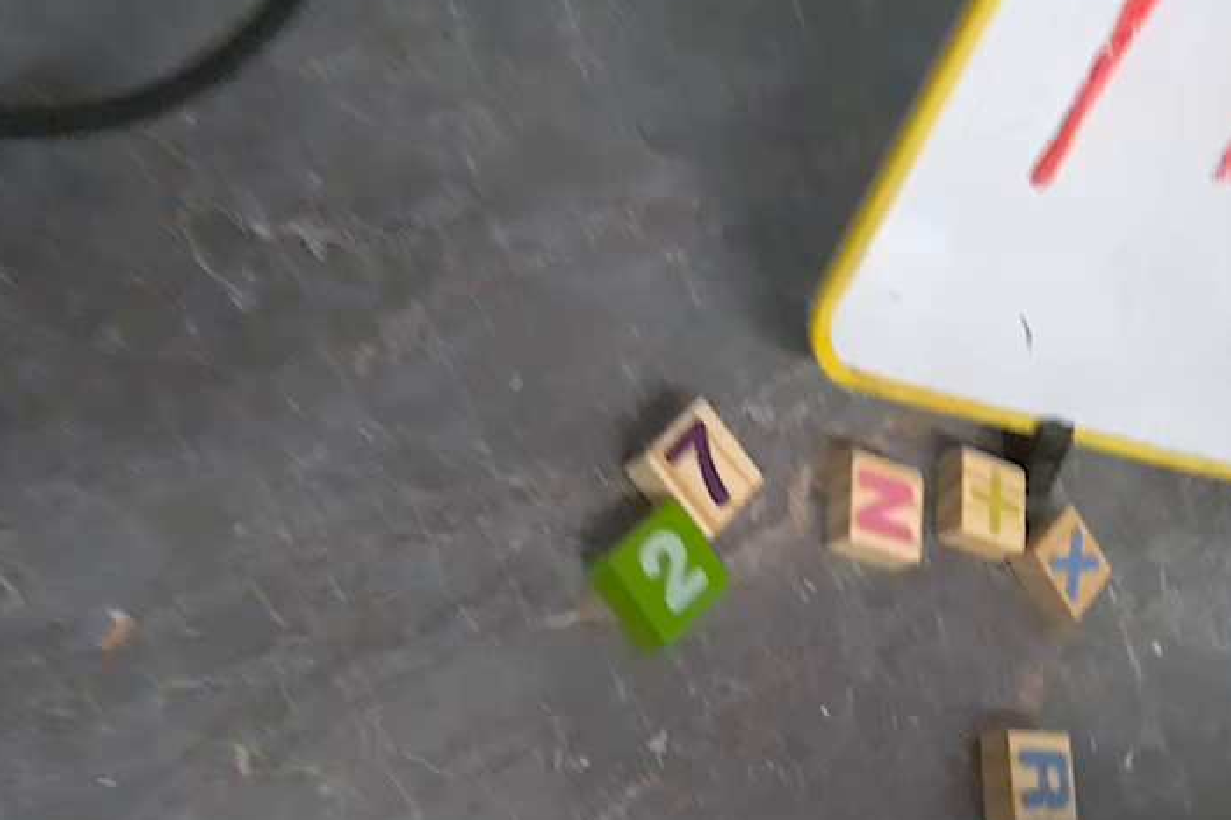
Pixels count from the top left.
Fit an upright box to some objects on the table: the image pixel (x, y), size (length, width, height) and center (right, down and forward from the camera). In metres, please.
1. wooden letter block: [979, 496]; [0.033, 0.028, 0.015]; [0.124, 0.035, 0.404] m

